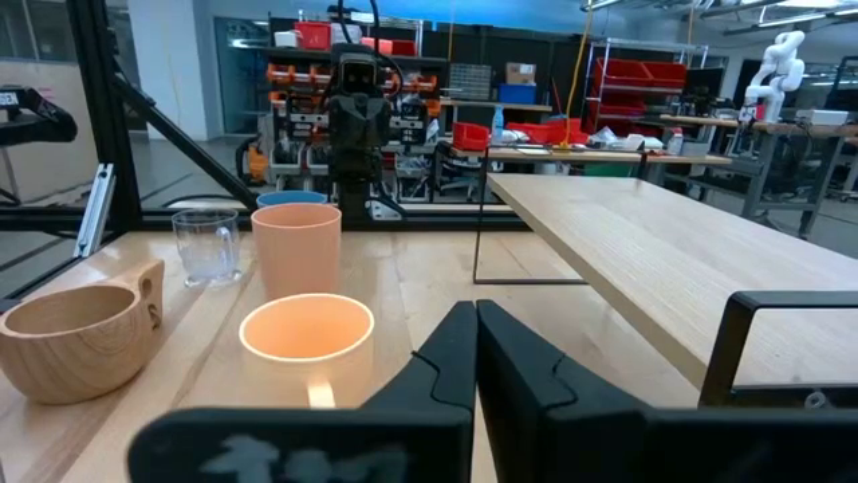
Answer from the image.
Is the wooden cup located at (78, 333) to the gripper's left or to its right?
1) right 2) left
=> 2
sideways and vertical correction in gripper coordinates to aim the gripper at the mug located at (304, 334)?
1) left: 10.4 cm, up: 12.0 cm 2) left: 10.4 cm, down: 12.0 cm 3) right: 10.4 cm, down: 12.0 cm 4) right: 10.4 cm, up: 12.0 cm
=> 2
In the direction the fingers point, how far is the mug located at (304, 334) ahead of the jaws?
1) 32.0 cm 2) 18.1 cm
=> 2
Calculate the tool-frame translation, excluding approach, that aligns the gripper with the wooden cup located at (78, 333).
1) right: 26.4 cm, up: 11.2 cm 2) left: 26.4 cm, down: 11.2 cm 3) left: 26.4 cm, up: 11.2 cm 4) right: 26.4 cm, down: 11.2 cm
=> 2
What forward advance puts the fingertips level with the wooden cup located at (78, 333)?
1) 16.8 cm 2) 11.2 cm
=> 1
